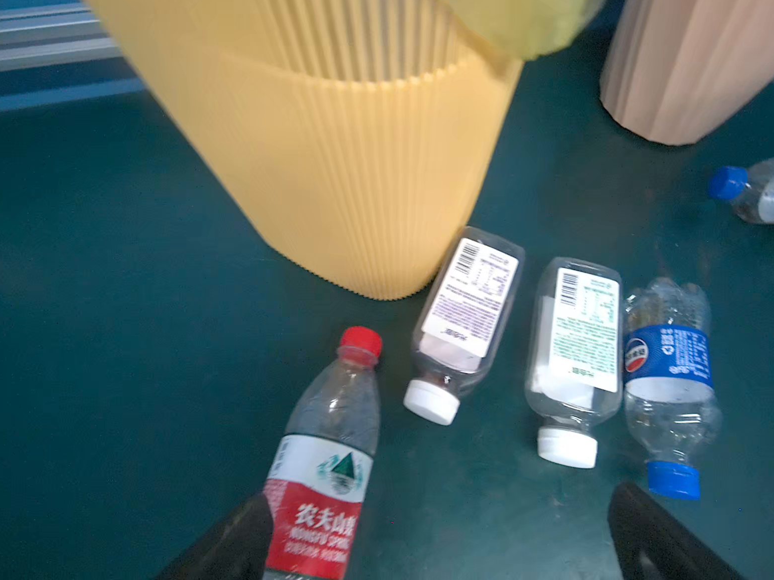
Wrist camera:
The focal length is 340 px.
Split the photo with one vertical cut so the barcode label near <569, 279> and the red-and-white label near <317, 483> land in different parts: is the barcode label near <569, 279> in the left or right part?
right

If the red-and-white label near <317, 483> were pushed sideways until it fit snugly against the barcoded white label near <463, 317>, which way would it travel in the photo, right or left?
right

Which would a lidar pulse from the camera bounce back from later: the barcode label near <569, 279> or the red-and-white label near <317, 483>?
the barcode label

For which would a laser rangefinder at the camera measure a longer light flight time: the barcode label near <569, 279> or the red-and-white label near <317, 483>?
the barcode label

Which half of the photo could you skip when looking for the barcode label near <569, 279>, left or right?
left

